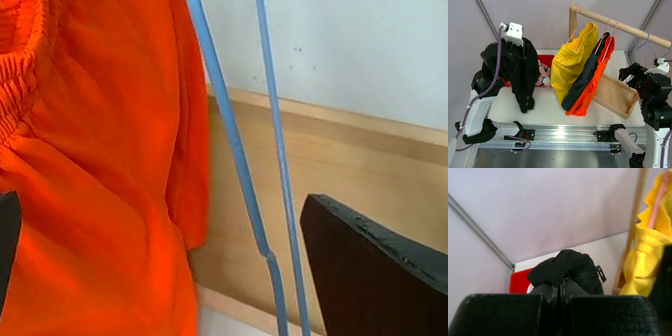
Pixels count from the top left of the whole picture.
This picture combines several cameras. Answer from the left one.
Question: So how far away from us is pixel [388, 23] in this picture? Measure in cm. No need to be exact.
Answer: 60 centimetres

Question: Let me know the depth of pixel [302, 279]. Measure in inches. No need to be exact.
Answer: 20 inches

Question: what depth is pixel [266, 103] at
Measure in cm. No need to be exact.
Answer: 60 centimetres

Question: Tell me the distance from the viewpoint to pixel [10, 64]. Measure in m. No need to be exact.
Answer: 0.22 metres

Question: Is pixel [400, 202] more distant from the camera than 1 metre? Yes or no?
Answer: no

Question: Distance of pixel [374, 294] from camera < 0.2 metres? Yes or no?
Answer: yes

